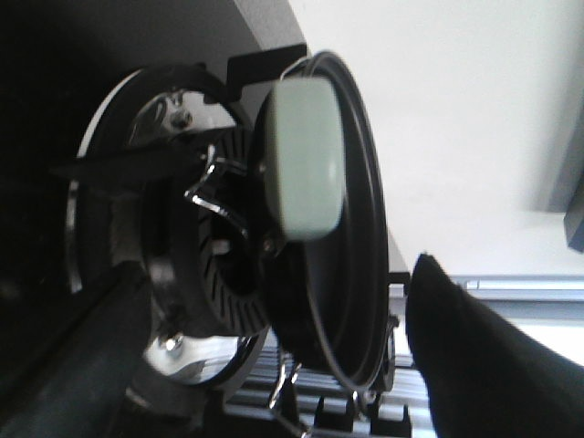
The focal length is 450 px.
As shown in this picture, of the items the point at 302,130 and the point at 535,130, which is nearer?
the point at 302,130

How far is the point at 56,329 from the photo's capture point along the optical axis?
7.5 centimetres

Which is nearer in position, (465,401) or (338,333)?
(465,401)

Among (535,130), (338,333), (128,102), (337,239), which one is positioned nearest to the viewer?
(128,102)

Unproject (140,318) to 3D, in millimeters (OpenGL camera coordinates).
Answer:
(-33, -26, -99)

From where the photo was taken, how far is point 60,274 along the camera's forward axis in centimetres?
16.6

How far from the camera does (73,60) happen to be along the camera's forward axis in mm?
178

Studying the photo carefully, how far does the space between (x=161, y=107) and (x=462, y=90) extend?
42.2cm

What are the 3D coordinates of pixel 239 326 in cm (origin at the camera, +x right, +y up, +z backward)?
(-2.6, -6.1, -21.6)

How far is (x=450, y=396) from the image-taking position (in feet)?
0.30

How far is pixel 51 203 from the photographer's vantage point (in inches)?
6.51

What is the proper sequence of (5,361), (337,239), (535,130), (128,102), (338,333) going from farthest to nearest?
(535,130) > (337,239) > (338,333) > (128,102) > (5,361)

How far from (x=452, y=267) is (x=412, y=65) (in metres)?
0.73

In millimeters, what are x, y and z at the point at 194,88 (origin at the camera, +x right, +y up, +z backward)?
(-53, 59, -241)

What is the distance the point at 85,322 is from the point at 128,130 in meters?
0.12

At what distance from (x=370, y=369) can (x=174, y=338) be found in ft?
0.34

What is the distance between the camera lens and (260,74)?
26.0cm

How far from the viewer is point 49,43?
0.17 meters

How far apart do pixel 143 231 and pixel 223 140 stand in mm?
57

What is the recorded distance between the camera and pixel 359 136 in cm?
28.1

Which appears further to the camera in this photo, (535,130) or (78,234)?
(535,130)

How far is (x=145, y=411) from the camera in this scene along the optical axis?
0.653 feet

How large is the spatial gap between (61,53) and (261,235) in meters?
0.10
